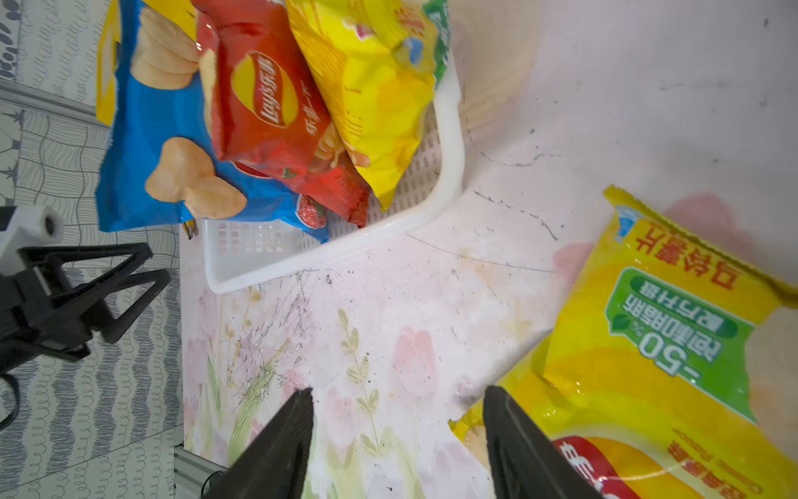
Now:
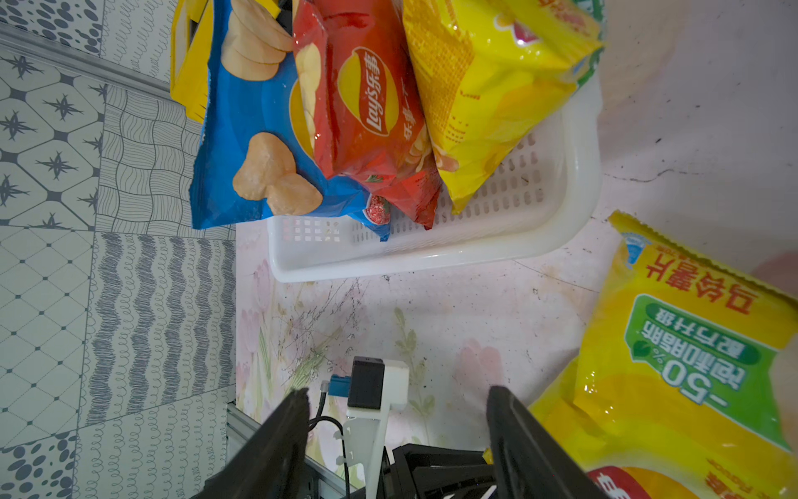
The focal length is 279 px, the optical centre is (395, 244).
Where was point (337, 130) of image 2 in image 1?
[230, 121]
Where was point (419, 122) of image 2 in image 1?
[325, 120]
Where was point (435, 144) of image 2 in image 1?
[345, 141]
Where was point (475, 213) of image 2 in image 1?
[400, 208]
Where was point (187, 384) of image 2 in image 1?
[124, 430]
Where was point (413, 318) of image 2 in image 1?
[355, 316]
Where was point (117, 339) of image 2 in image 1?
[35, 388]
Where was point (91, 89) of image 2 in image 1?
[4, 115]
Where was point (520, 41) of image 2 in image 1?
[360, 36]
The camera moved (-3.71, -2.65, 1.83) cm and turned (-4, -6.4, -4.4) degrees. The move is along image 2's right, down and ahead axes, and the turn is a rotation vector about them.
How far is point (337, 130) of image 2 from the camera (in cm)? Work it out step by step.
Same point in image 1: (230, 121)
Lens distortion: small, but non-square pixels can throw off triangulation
Estimated depth ≈ 13.2 cm
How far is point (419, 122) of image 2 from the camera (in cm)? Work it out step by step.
Same point in image 1: (325, 120)
Lens distortion: small, but non-square pixels can throw off triangulation
Estimated depth ≈ 18.3 cm
